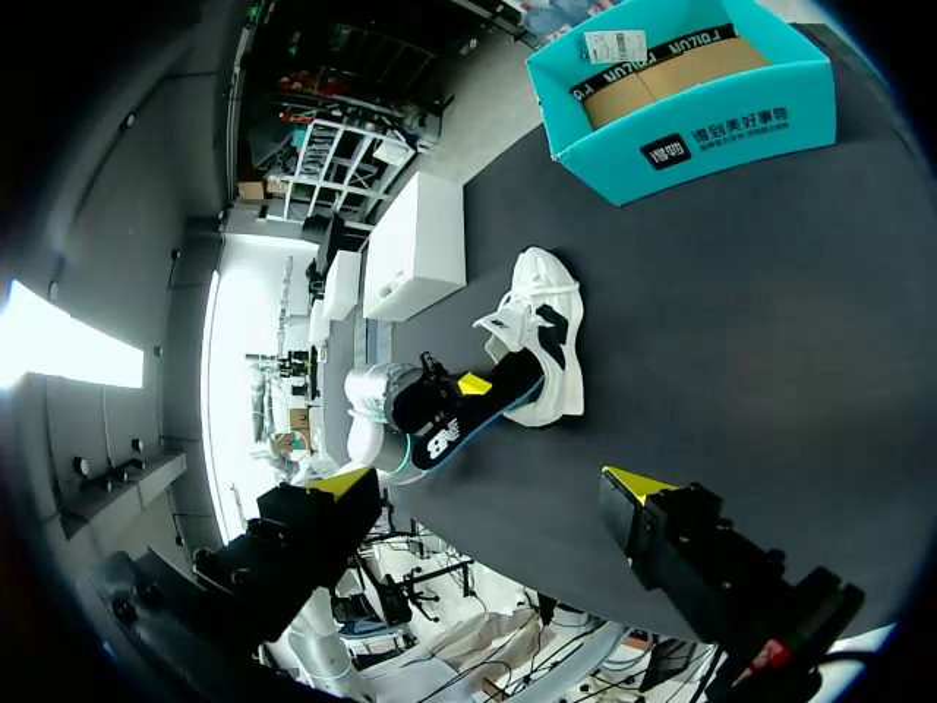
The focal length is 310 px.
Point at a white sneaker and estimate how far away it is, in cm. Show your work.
Location: (538, 318)
Opposite edges: (487, 351), (579, 324)
Span in the image = sqrt((579 - 487)^2 + (351 - 324)^2) = 96 px
Real span ≈ 14.7 cm
Depth = focal length * real span / span in the image = 310 * 14.7 / 96 = 47.5 cm
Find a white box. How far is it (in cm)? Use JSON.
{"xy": [415, 267], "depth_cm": 62.2}
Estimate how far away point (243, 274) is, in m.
3.485
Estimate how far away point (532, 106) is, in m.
1.635
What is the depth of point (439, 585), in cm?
229.5
